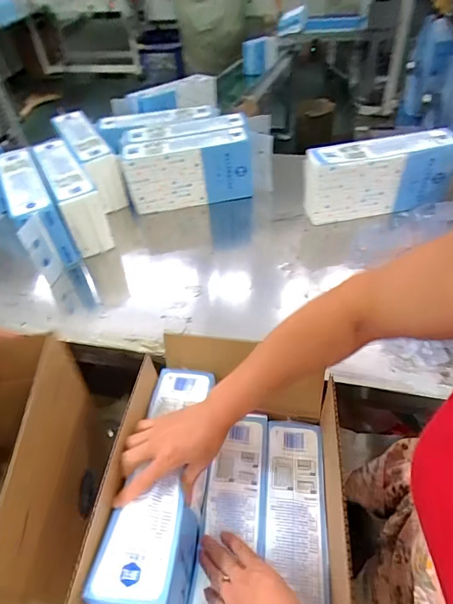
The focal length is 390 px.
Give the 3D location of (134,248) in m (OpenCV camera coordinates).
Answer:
(-0.234, -0.137, 0.991)

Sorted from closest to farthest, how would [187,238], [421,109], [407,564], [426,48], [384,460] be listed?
[407,564]
[384,460]
[187,238]
[426,48]
[421,109]

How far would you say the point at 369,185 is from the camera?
0.891 m

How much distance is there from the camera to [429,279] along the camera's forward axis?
13.52 inches

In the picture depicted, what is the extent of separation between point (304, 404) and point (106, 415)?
0.809 m

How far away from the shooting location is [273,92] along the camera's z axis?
2556mm

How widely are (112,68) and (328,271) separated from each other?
203.1 centimetres

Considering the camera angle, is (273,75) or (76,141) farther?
(273,75)

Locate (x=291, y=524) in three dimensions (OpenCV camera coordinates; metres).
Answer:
(0.088, 0.302, 0.528)

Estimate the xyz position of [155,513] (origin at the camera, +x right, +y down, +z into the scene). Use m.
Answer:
(-0.082, 0.245, 0.450)

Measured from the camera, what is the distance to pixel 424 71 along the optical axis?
2287mm

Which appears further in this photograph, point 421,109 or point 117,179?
point 421,109

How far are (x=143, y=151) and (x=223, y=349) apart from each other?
21.78 inches

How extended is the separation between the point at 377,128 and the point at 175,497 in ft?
8.901

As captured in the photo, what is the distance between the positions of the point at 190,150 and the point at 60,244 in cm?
35.8

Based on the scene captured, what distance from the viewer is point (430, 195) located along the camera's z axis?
0.970m

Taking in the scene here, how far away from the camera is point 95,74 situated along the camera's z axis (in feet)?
7.085

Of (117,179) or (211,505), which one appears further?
(117,179)

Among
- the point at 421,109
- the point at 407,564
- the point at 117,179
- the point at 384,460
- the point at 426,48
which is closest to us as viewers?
the point at 407,564

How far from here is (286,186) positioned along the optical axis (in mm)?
1119

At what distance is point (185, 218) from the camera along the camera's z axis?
102.4cm

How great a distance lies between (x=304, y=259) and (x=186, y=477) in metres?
0.539

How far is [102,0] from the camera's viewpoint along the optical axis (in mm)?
2049
